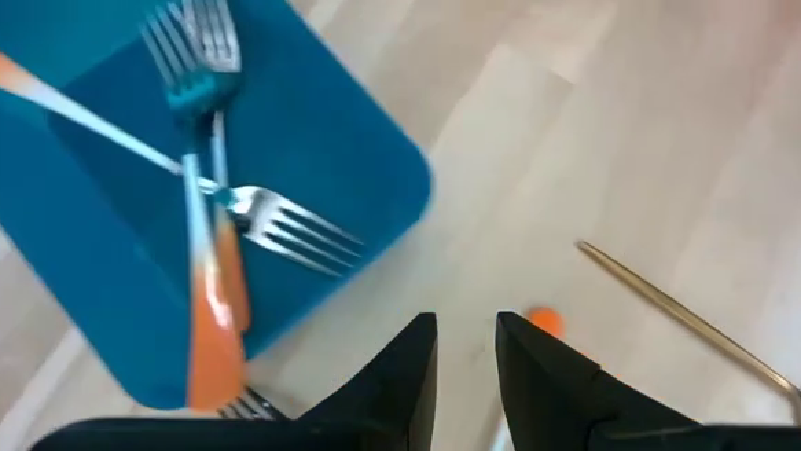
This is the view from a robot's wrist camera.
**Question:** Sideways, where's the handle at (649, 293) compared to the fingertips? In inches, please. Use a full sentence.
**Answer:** To line the gripper up with the handle at (649, 293), it needs to move 4.1 inches right.

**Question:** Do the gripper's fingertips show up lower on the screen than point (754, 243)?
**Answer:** Yes.

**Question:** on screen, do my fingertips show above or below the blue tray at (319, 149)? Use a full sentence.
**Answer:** In the image, the fingertips are below the blue tray at (319, 149).

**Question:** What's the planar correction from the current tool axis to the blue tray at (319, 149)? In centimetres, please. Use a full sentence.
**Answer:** In the tool frame, pointing the fingers straight at the blue tray at (319, 149) calls for a shift of 6.3 centimetres left and 2.8 centimetres up.

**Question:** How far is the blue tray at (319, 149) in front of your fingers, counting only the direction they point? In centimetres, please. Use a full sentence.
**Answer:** The along-axis distance from the fingertips to the blue tray at (319, 149) works out to 13.2 centimetres.

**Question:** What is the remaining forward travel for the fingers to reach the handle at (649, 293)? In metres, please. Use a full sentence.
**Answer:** The along-axis distance from the fingertips to the handle at (649, 293) works out to 0.108 metres.

